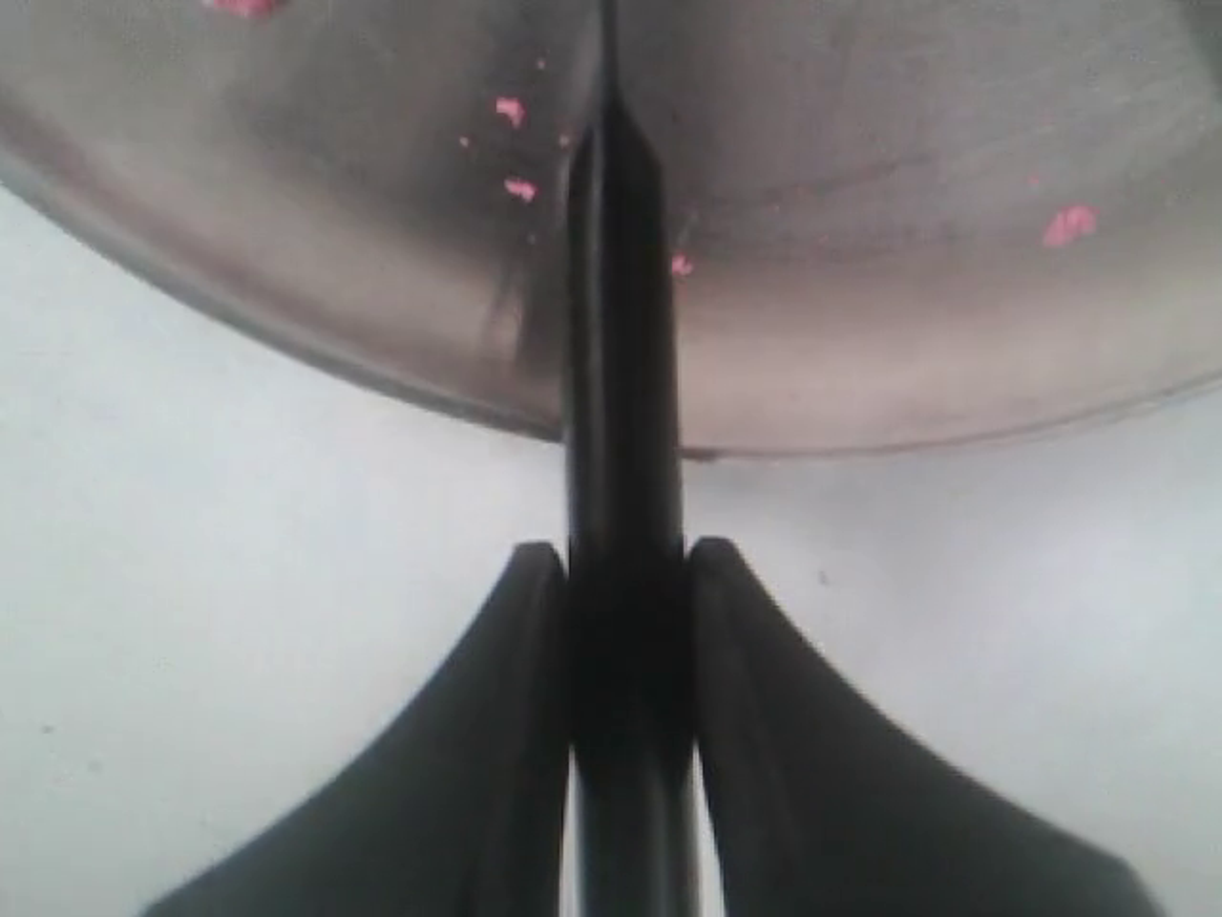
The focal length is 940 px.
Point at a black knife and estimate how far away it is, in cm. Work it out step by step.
Position in the image: (623, 323)
Edges: (568, 460), (679, 457)
Span in the image = √((679 - 568)² + (460 - 457)²) = 111 px
Real span ≈ 1.4 cm
Depth = focal length · real span / span in the image = 940 · 1.4 / 111 = 11.9 cm
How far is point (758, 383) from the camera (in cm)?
14.1
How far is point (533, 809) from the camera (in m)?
0.068
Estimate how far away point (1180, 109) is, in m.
0.125
